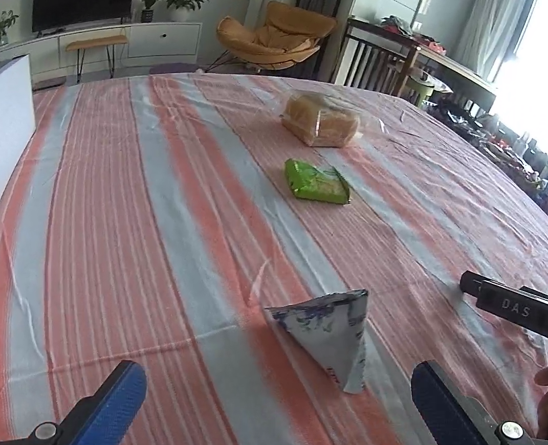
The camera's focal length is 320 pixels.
Quick one: depth of the striped tablecloth seen at (119, 238)? 19.9 cm
Quick one: depth of pixel (244, 374)? 14.7 cm
Quick one: depth of pixel (188, 316)? 16.6 cm
Quick one: depth of pixel (310, 259)? 22.3 cm
Quick one: depth of pixel (206, 302)? 17.6 cm
Quick one: depth of pixel (412, 82)? 182.0 cm
